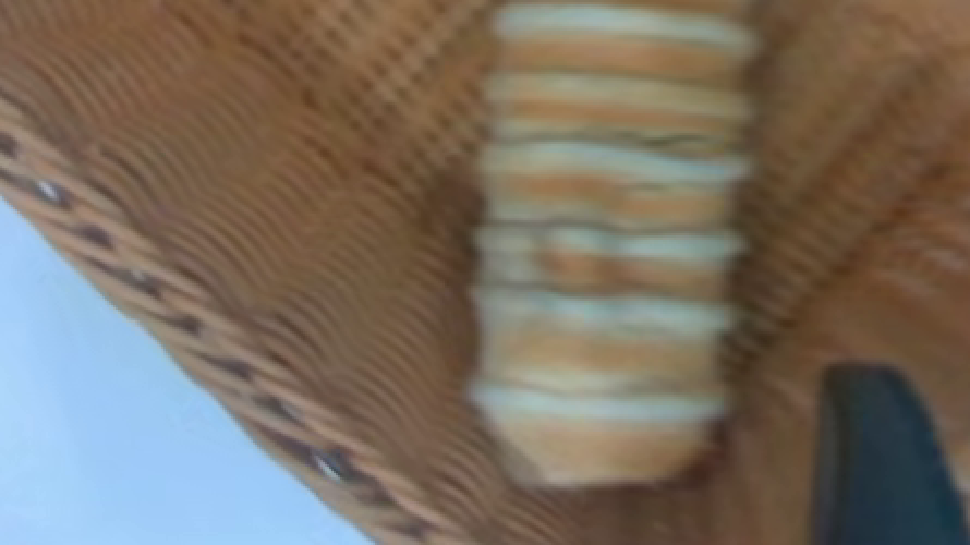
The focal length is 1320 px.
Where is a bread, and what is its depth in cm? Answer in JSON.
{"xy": [615, 162], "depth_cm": 30.1}
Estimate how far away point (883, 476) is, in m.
0.101
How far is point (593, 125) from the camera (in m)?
0.301
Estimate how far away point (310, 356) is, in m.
0.290
